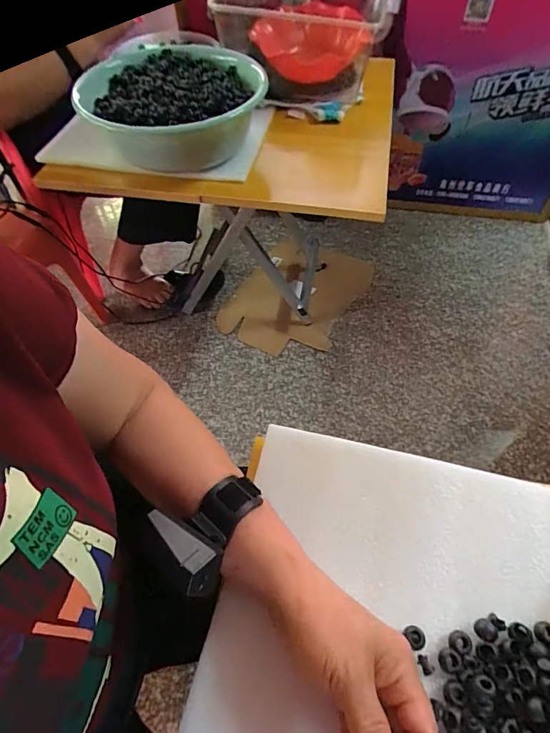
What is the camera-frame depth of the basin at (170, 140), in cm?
70.3
